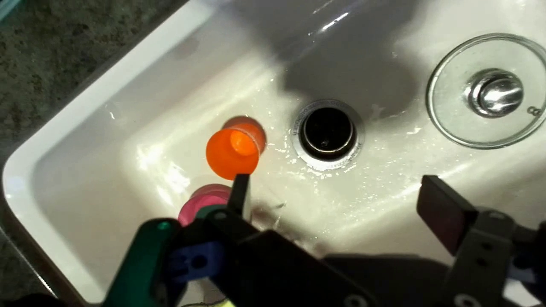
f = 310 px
Would the robot find the orange cup at <236, 145> too wide for its fingers, which open to 3 cm? (Y/N)
Answer:
Y
Someone wants to drag the round metal drain at <326, 133> to the orange cup at <236, 145>. Do they drag it right or left in the picture?
Answer:
left
With the gripper camera view in mind, would the round metal drain at <326, 133> be narrower than 5.7 cm? (Y/N)
Answer:
N
